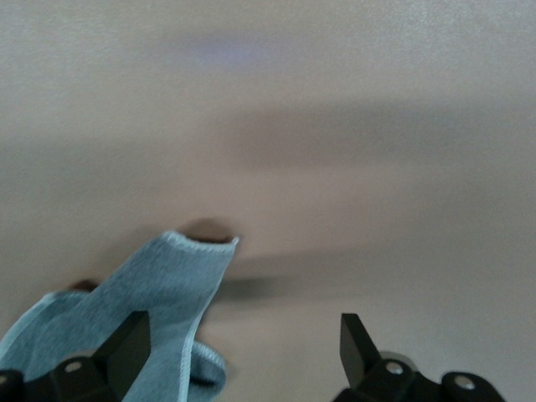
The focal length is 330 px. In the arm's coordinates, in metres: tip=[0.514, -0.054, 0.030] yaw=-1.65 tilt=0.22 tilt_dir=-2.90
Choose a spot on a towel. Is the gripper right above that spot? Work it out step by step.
Towel: at (163, 280)
Where the gripper would land: (247, 283)
Gap right in the picture ≈ -0.042 m
Gap up in the picture ≈ 0.021 m
Picture right, in the arm's axes = (cos(yaw), sin(yaw)) = (cos(-1.65), sin(-1.65)) = (-0.079, -0.997)
Picture up, in the arm's axes = (-sin(yaw), cos(yaw)) = (0.997, -0.079)
Move = gap right × picture right + gap up × picture up = -0.042 × (-0.079, -0.997) + 0.021 × (0.997, -0.079) = (0.024, 0.040) m
Goal = tip + move = (0.514, -0.054) + (0.024, 0.040) = (0.538, -0.014) m
Length of the move = √(0.024² + 0.040²) = 0.047 m
Lined up (within 0.02 m)? 0.047 ≥ 0.02, so no
